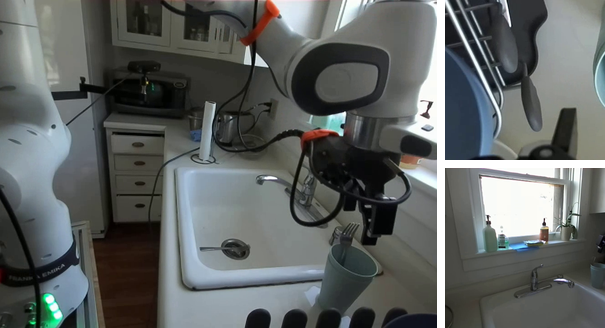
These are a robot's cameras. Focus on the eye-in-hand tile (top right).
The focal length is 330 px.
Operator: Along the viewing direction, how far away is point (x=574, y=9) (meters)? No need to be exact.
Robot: 0.36
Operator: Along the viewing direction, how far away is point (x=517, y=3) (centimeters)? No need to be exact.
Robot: 35
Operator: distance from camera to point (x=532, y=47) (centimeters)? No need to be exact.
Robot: 37
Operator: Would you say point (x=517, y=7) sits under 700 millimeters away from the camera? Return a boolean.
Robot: True
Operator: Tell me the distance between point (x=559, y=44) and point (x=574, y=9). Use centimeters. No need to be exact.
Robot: 5
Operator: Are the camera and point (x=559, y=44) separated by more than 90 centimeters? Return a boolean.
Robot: False
